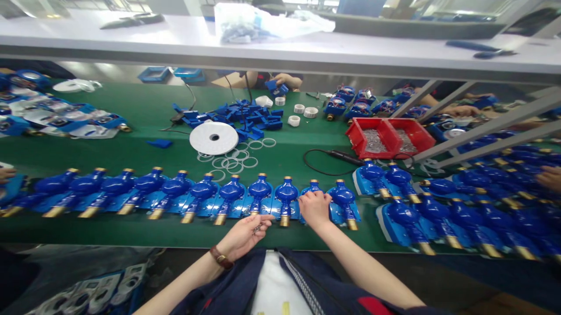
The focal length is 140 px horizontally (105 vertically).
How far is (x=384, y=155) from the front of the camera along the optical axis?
624 mm

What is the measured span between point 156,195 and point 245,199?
0.295 m

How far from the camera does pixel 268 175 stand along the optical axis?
1.925 feet

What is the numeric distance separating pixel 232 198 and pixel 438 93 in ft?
5.091

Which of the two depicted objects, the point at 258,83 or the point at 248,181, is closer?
the point at 248,181

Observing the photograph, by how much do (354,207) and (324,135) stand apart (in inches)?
19.27

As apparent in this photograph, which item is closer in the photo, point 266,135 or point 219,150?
point 219,150

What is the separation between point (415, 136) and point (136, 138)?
1329 millimetres

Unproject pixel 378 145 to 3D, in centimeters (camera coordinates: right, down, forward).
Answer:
(45.1, -8.7, 66.4)

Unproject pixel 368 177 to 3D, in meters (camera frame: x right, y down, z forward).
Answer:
(0.322, 0.091, 0.525)

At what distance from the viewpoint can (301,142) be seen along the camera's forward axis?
27.78 inches

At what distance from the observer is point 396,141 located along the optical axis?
606mm

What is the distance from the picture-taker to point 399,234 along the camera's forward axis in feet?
1.376

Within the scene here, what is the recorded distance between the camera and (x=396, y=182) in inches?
20.67

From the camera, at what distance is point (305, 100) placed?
1.019 meters

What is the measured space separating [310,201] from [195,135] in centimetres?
59.4

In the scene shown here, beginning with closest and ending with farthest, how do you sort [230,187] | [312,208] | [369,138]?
[312,208], [230,187], [369,138]

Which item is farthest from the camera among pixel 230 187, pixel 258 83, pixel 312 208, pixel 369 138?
pixel 258 83

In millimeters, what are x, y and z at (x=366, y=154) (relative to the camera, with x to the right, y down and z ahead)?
(371, -30, 627)

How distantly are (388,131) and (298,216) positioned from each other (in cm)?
64.0

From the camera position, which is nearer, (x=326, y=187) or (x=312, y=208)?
(x=312, y=208)

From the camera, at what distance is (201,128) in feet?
2.036

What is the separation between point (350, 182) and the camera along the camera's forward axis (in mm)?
585
